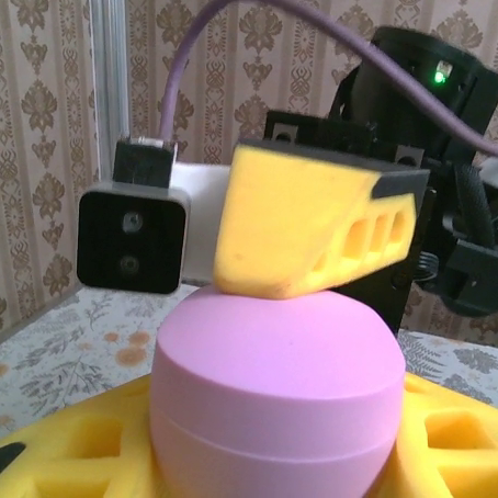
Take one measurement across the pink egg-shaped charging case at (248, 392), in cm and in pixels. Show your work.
Actual span ≈ 3.5 cm
Edges: (150, 392), (402, 392)
Span in the image = 402 − 150 = 252 px
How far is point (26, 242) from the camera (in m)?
0.634
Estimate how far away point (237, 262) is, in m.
0.082
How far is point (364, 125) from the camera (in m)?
0.145
